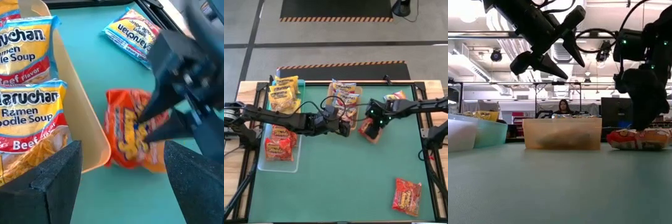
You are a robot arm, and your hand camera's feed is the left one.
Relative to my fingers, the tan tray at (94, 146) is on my left.
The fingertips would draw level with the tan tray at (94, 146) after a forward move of 112mm.
